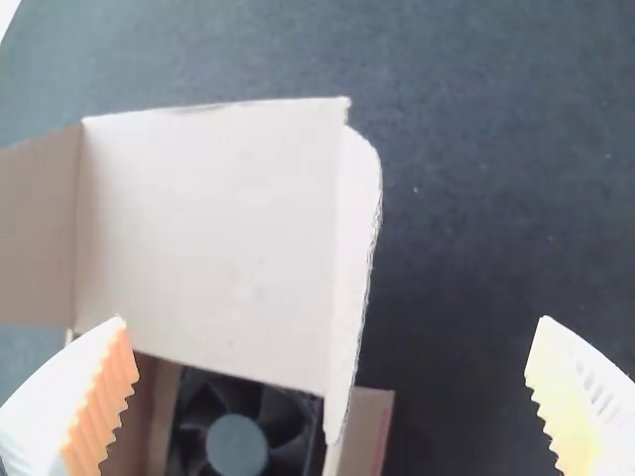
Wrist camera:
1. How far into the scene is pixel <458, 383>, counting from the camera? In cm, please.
Approximately 29.3 centimeters.
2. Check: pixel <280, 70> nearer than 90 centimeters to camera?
Yes.
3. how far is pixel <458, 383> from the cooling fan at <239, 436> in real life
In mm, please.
Approximately 128 millimeters.
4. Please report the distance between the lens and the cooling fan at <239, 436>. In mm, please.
Its depth is about 295 millimeters.
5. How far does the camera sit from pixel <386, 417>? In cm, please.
That's 29.0 centimeters.
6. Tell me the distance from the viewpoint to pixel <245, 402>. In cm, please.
I'd say 30.3 centimeters.
